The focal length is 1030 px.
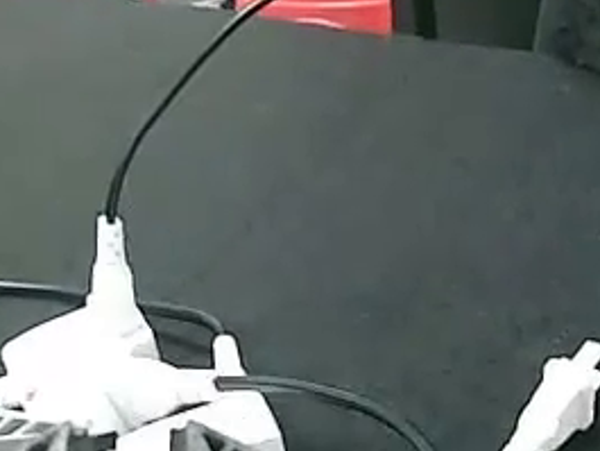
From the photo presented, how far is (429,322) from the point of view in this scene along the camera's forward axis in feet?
1.160

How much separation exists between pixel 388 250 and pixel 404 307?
3.3 centimetres

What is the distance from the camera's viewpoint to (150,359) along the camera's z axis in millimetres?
325

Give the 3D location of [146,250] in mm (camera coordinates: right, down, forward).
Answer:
(-62, 10, 408)

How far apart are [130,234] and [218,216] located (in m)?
0.037

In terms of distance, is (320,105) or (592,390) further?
(320,105)

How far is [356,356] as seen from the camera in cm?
34.4

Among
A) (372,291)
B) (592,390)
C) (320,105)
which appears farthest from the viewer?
(320,105)

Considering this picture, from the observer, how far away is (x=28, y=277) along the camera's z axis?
40.2 centimetres

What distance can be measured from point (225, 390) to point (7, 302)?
13.1 cm

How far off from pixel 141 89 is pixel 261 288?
178 mm

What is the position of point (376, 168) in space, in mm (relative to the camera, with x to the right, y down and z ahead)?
(31, -23, 433)

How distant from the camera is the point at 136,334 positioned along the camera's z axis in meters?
0.330

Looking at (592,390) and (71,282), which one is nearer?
(592,390)

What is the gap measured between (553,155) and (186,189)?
5.87 inches

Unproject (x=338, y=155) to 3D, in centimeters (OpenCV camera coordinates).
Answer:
(1.6, -3.0, 44.4)

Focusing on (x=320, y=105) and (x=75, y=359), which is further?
(x=320, y=105)

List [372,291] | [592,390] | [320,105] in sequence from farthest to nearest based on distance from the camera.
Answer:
[320,105] > [372,291] > [592,390]

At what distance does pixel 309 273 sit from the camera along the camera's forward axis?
38.3cm

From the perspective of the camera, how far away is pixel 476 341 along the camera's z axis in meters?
0.344

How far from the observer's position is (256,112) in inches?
18.98

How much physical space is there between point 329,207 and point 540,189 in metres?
0.080

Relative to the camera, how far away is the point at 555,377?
30.3cm
